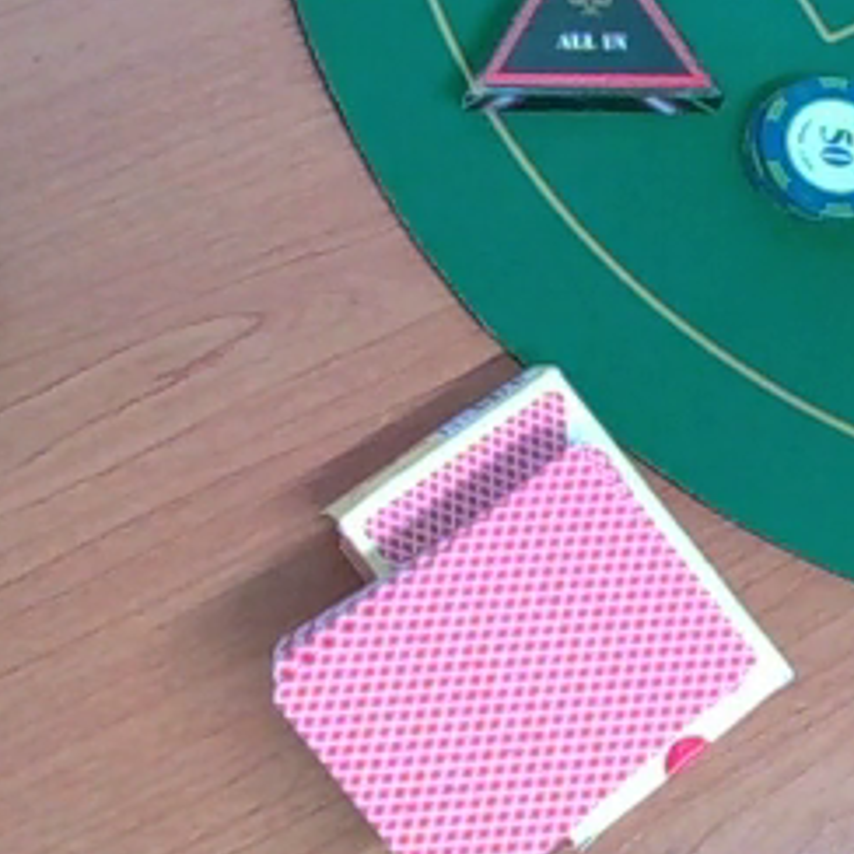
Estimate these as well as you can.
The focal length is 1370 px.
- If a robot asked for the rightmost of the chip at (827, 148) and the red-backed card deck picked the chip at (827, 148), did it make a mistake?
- No
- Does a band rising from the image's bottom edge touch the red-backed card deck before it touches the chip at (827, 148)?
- Yes
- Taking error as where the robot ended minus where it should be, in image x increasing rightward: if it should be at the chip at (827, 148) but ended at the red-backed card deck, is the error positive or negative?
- Negative
